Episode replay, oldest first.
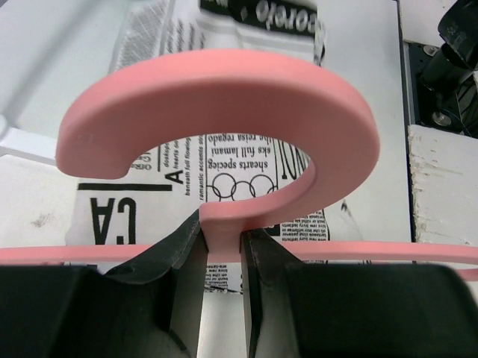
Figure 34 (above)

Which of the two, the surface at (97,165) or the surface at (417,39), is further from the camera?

the surface at (417,39)

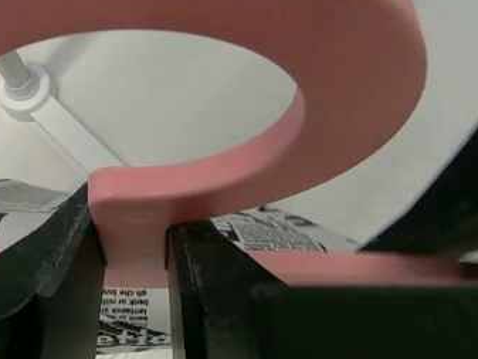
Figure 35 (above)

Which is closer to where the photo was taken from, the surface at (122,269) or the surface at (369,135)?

the surface at (369,135)

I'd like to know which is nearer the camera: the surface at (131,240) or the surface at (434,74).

the surface at (131,240)

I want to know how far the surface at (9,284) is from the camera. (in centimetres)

7.8cm

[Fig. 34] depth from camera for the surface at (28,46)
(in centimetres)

46.1cm

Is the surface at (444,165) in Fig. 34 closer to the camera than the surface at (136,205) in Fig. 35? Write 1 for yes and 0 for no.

0

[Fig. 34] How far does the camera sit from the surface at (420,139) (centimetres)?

43.4cm

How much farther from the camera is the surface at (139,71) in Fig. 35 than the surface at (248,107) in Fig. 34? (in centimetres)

50.6cm

